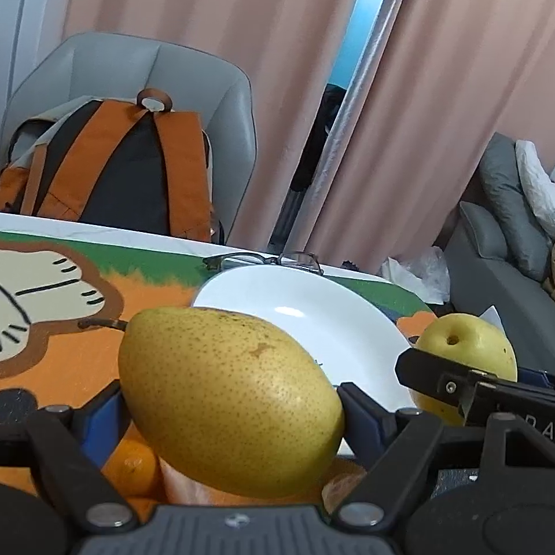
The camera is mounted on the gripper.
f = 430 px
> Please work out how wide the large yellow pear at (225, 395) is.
0.068 m
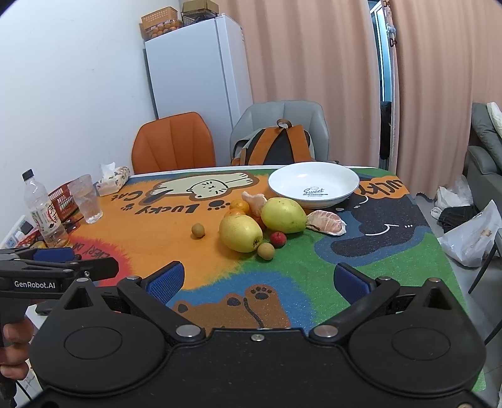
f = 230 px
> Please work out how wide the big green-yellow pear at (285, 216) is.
0.057 m
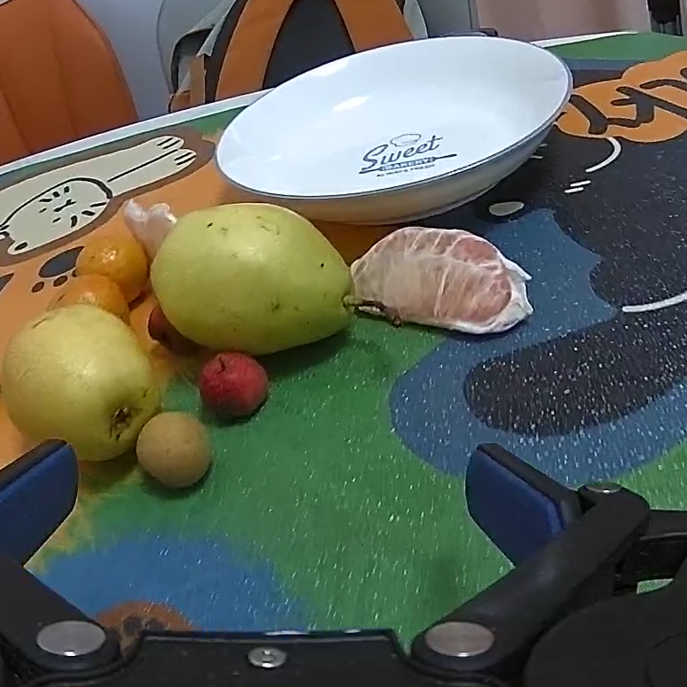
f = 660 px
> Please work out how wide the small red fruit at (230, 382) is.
0.027 m
